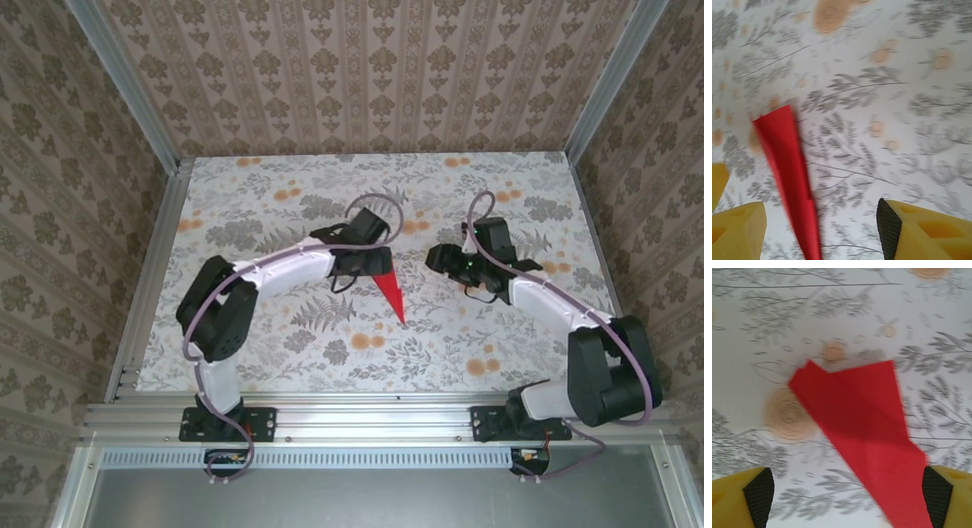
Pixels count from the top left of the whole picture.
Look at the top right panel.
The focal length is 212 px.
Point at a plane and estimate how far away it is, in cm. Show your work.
Position in the image: (789, 173)
Endpoints: (771, 112), (820, 244)
Apparent size = sqrt((820 - 771)^2 + (244 - 112)^2) = 141 px
Real size: about 15.1 cm
Depth = focal length * real size / apparent size = 212 * 15.1 / 141 = 22.7 cm
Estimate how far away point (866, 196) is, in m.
0.18
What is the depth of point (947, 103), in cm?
14.8
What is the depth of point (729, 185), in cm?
31.3
